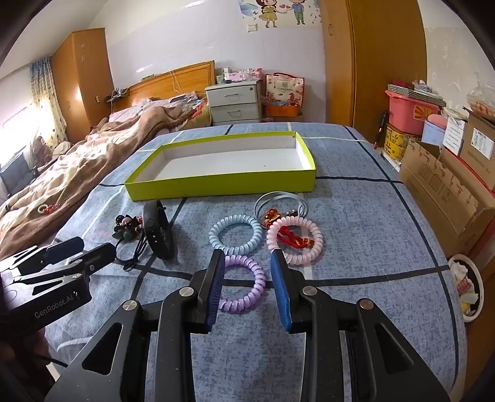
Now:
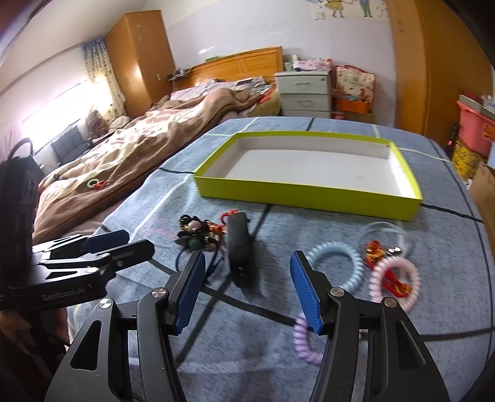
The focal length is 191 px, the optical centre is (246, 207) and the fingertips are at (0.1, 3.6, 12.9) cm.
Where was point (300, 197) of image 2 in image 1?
[209, 186]
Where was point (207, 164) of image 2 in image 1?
[135, 173]
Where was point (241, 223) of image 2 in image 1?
[153, 207]
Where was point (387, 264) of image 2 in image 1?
[281, 222]
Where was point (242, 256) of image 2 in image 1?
[149, 226]
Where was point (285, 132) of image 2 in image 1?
[204, 139]
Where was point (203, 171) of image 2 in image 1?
[132, 179]
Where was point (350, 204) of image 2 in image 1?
[248, 185]
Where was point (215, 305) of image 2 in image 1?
[144, 277]
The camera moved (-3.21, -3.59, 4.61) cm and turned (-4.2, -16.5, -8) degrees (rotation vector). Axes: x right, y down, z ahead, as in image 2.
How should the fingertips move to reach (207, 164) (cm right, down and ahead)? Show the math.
Same point in image 1: (135, 173)
Lens distortion: too large to triangulate
Estimated depth: about 26.5 cm
Right of the camera: about -5.6 cm
Down from the camera: about -6.3 cm
From the fingertips = (right, down, depth) - fingertips = (-5.6, -6.3, 26.5) - (0.1, 3.6, 12.9) = (-5.7, -9.9, 13.6) cm
Is that point where the fingertips would close? no
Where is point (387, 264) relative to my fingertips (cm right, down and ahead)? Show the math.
Same point in image 1: (281, 222)
Lens distortion: too large to triangulate
Estimated depth: about 11.8 cm
Right of the camera: about 11.4 cm
Down from the camera: about 4.6 cm
From the fingertips = (right, down, depth) - fingertips = (11.4, 4.6, 11.8) - (0.1, 3.6, 12.9) = (11.3, 1.0, -1.1) cm
Is that point where the fingertips would close? no
